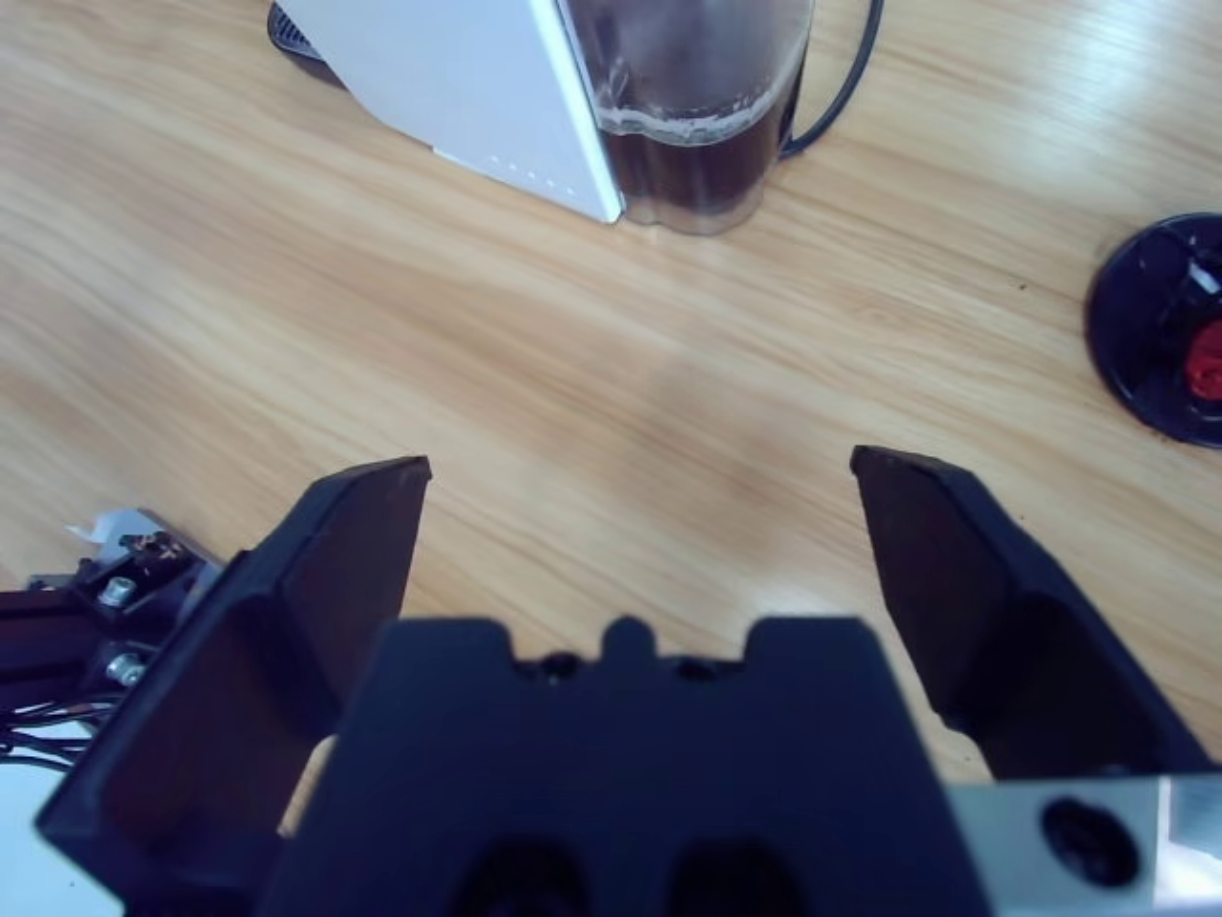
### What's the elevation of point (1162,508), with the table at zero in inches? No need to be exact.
0 inches

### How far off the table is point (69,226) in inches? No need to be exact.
0 inches

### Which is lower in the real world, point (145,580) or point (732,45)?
point (145,580)

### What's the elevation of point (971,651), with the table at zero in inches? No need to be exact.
7 inches

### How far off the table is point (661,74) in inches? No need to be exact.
4 inches

